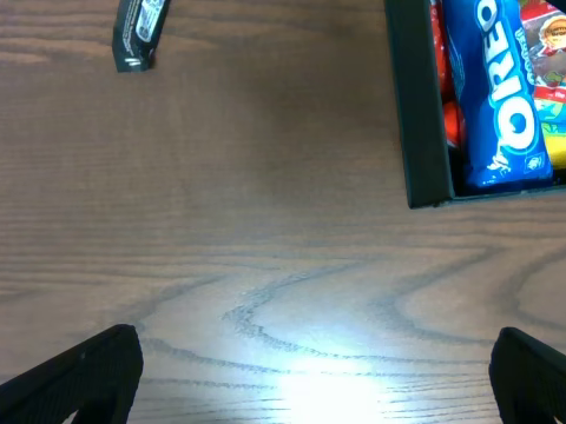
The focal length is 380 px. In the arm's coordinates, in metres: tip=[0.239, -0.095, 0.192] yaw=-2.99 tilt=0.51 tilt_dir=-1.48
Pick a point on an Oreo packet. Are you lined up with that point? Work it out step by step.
Oreo packet: pixel (492, 66)
Going straight down, the gripper lands at: (302, 271)
Gap right in the picture ≈ 0.105 m
Gap up in the picture ≈ 0.124 m
Picture right, in the arm's axes = (cos(yaw), sin(yaw)) = (cos(-2.99), sin(-2.99)) = (-0.989, -0.151)
Picture up, in the arm's axes = (-sin(yaw), cos(yaw)) = (0.151, -0.989)
Move = gap right × picture right + gap up × picture up = 0.105 × (-0.989, -0.151) + 0.124 × (0.151, -0.989) = (-0.085, -0.138) m
Goal = tip + move = (0.239, -0.095) + (-0.085, -0.138) = (0.154, -0.233) m
Distance to move = √((-0.085)² + (-0.138)²) = 0.162 m
Lined up (within 0.02 m)? 0.162 ≥ 0.02, so no
